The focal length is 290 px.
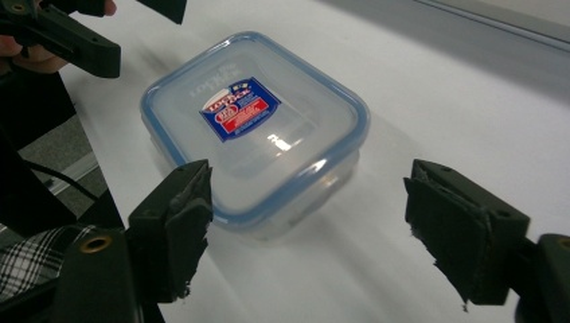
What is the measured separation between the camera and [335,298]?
0.145m

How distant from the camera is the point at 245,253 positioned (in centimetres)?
16.7

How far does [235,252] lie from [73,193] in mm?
1250

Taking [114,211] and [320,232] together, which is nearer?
[320,232]

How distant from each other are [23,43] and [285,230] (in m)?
0.175

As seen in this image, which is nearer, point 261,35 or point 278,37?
point 261,35

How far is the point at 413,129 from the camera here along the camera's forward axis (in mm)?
188

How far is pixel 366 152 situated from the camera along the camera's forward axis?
0.613 feet

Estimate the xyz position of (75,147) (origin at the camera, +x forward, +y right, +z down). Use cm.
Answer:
(127.0, -91.3, -6.0)

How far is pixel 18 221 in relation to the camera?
39.3cm

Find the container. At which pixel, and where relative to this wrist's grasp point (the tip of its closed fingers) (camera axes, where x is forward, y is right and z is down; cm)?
(256, 128), offset (3.4, -2.3, -2.3)

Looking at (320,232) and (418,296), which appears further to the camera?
(320,232)

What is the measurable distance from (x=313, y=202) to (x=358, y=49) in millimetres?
141

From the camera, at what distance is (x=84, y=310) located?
47 mm

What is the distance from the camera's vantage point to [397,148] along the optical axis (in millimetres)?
184

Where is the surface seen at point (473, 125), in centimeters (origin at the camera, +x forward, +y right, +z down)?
(18.1, 11.8, -2.2)

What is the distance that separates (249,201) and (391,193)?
88 millimetres

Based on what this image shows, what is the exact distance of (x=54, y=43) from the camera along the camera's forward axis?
0.154 m
